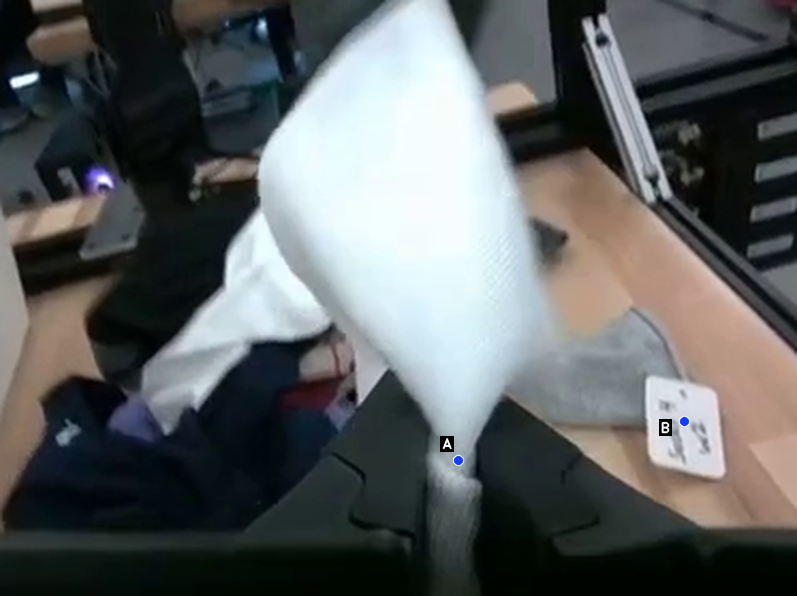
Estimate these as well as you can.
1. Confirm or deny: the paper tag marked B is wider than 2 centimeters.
yep
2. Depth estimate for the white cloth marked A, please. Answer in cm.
8.5 centimeters
